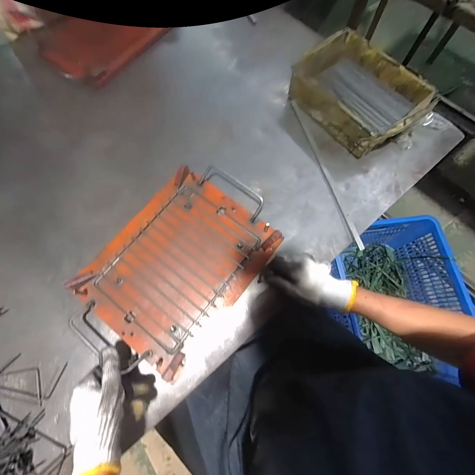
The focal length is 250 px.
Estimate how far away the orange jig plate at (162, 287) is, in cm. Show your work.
Edges: (237, 180), (106, 345)
True span: about 37.1 cm
Span in the image = sqrt((237 - 106)^2 + (345 - 180)^2) = 211 px
Depth = focal length * true span / span in the image = 250 * 37.1 / 211 = 44.0 cm
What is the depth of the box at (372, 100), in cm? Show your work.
Edges: (314, 46), (407, 130)
True span: about 26.2 cm
Span in the image = sqrt((407 - 314)^2 + (130 - 46)^2) = 125 px
Depth = focal length * true span / span in the image = 250 * 26.2 / 125 = 52.4 cm
